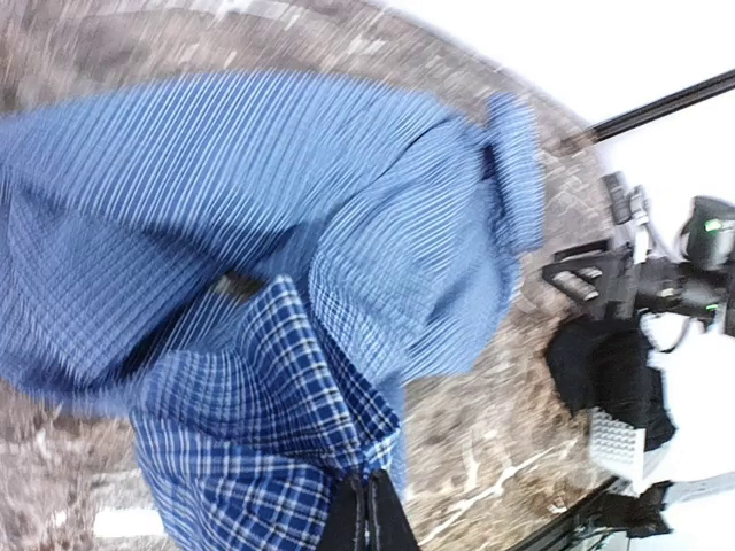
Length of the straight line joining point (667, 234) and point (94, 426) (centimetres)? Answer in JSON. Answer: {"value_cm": 94.7}
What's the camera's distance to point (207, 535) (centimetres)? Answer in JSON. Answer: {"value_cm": 9.3}
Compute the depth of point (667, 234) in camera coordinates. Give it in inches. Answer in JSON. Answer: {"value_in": 25.2}
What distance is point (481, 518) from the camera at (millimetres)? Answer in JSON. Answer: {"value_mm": 375}
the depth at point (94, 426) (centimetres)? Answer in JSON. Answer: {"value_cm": 21.3}
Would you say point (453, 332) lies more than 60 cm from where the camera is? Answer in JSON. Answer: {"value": false}
